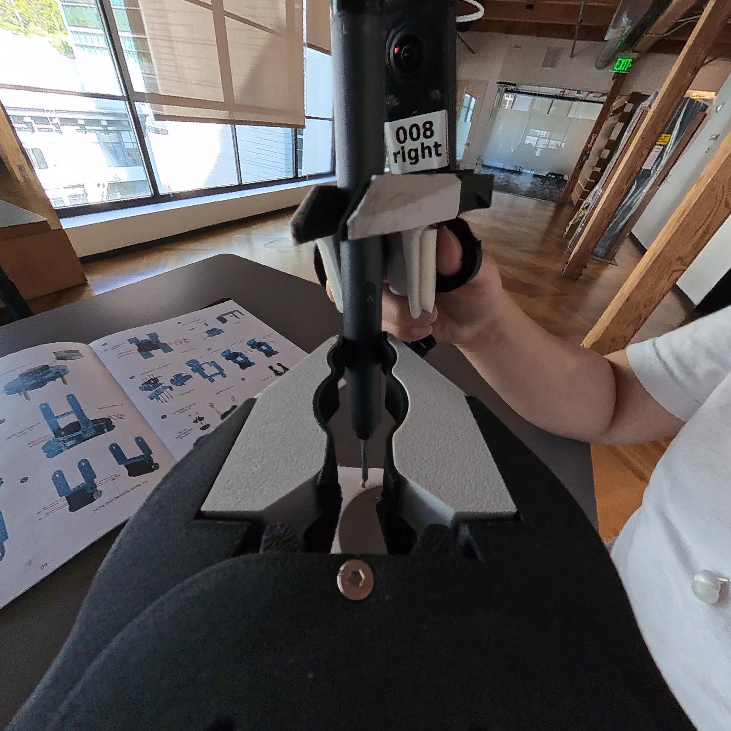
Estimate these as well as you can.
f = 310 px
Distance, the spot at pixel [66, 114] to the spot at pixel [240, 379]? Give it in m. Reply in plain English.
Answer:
About 3.69 m apart.
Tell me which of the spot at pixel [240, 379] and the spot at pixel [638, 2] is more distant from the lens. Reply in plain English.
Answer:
The spot at pixel [638, 2], it's more distant.
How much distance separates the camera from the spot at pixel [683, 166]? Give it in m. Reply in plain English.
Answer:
It's 4.23 m away.
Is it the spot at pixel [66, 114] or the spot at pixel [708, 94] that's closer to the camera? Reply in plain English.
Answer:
The spot at pixel [66, 114], I think.
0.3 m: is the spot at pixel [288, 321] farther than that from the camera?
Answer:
Yes
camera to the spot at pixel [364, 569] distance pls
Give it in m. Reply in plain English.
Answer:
Its depth is about 0.05 m.
